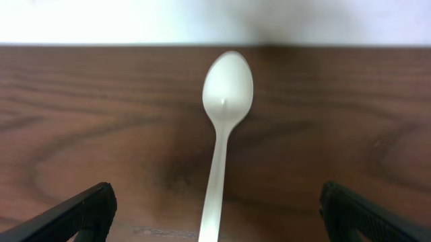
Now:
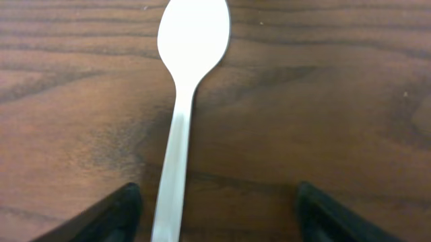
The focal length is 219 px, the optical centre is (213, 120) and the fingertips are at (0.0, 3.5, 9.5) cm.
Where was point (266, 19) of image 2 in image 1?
[278, 86]
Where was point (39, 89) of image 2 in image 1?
[113, 129]
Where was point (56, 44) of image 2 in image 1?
[128, 96]
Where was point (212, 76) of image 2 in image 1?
[240, 125]
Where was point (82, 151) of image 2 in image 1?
[145, 177]
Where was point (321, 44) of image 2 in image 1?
[318, 105]
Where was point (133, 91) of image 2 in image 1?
[183, 134]
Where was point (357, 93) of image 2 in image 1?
[343, 142]
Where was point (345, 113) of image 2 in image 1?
[334, 156]
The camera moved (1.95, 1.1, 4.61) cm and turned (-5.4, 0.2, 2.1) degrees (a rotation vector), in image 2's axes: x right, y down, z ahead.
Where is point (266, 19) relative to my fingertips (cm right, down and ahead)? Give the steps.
Same point in image 1: (278, 86)
Lens distortion: small
Without the rotation = (278, 86) rotated by (5.4, -0.2, -2.1) degrees = (277, 62)
Parallax in y = 62 - 19 = 43 px
Pixels from centre = 62 - 120 = -58 px
Depth = (focal length × move down - pixels from centre × move ahead) / parallax = (219 × 1.1 - (-58) × 4.61) / 43 = (240.9 - (-267.38)) / 43 = 508.28 / 43 = 11.8 cm
Right of the camera = (x - centre x) × depth / focal length = (266 - 213) × 11.8 / 219 = 2.9 cm
Down from the camera = (y - centre y) × depth / focal length = (19 - 120) × 11.8 / 219 = -5.4 cm
Offset = (right, down, depth) - fingertips = (2.9, -5.4, 11.8) - (0.0, 3.5, 9.5) = (2.9, -8.9, 2.3) cm
Between the fingers? no
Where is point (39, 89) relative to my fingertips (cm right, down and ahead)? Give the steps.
Same point in image 1: (113, 129)
Lens distortion: small
Without the rotation = (113, 129) rotated by (5.4, -0.2, -2.1) degrees = (112, 112)
Parallax in x = 112 - 39 = 73 px
Pixels from centre = 112 - 213 = -101 px
Depth = (focal length × move right - pixels from centre × move ahead) / parallax = (219 × 1.95 - (-101) × 4.61) / 73 = (427.05 - (-465.61)) / 73 = 892.66 / 73 = 12.2 cm
Right of the camera = (x - centre x) × depth / focal length = (39 - 213) × 12.2 / 219 = -9.7 cm
Down from the camera = (y - centre y) × depth / focal length = (89 - 120) × 12.2 / 219 = -1.7 cm
Offset = (right, down, depth) - fingertips = (-9.7, -1.7, 12.2) - (0.0, 3.5, 9.5) = (-9.7, -5.2, 2.7) cm
Between the fingers? no
